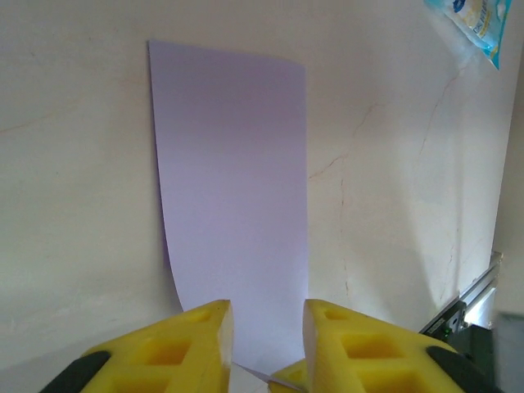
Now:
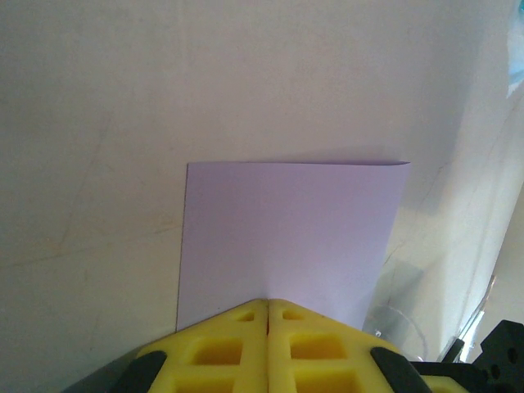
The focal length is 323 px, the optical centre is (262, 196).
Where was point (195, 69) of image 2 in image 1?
[185, 17]
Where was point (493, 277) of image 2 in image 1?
[497, 253]
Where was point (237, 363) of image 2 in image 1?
on the gripper
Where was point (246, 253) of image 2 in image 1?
[218, 114]
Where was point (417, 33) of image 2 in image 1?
[319, 10]
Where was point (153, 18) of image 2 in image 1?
out of view
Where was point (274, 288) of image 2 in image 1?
[239, 144]
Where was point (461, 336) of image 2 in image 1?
[465, 301]
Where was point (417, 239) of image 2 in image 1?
[363, 160]
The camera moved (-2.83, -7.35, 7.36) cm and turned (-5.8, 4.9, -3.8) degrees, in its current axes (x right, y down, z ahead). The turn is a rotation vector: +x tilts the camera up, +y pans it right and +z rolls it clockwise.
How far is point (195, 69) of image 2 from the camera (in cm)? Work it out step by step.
Same point in image 1: (185, 17)
Lens distortion: small
Corrected for the turn = (185, 17) rotated by (5.8, -4.9, 3.8) degrees = (163, -40)
Parallax in y = -40 − 69 = -109 px
Pixels from centre = -40 − 196 = -236 px
Depth = (focal length × move down − pixels from centre × move ahead) / parallax = (323 × (-7.35) − (-236) × 7.36) / (-109) = (-2374.05 − (-1736.96)) / (-109) = -637.09 / (-109) = 5.8 cm
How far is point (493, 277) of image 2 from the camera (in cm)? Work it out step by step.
Same point in image 1: (497, 253)
Lens distortion: small
Corrected for the turn = (497, 253) rotated by (5.8, -4.9, 3.8) degrees = (451, 231)
Parallax in y = 231 − 277 = -46 px
Pixels from centre = 231 − 196 = 35 px
Depth = (focal length × move down − pixels from centre × move ahead) / parallax = (323 × (-7.35) − 35 × 7.36) / (-46) = (-2374.05 − 257.6) / (-46) = -2631.65 / (-46) = 57.2 cm
